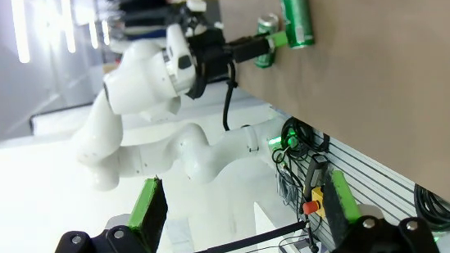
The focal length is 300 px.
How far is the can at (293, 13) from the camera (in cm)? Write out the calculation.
Real size ≈ 5.1 cm
Edge pixels: (282, 15), (309, 11)
Size in the image = sqrt((309 - 282)^2 + (15 - 11)^2) = 27 px
Distance from the camera = focal length * real size / size in the image = 300 * 5.1 / 27 = 56.7 cm
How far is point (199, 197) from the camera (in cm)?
189.1
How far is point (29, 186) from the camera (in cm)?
164.8
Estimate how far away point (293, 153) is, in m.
0.913
